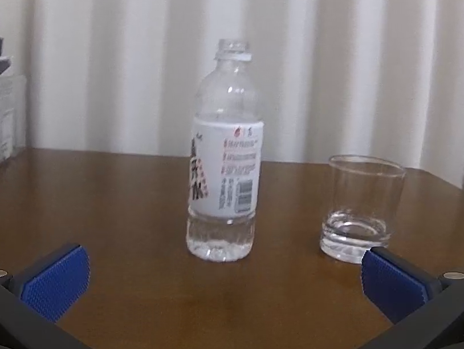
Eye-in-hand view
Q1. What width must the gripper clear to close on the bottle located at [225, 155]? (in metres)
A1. Approximately 0.055 m.

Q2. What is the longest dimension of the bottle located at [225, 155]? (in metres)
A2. 0.181 m, roughly.

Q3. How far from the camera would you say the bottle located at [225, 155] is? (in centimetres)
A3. Around 32.7 cm.

